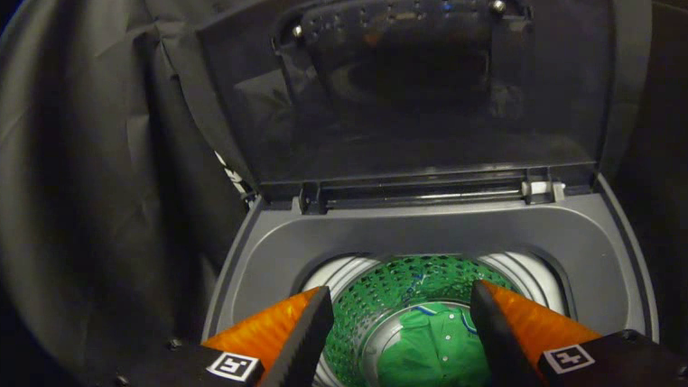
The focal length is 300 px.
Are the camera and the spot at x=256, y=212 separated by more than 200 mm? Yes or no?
Yes.
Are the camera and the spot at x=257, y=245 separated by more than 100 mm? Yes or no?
Yes.
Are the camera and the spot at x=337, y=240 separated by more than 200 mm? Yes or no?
Yes.
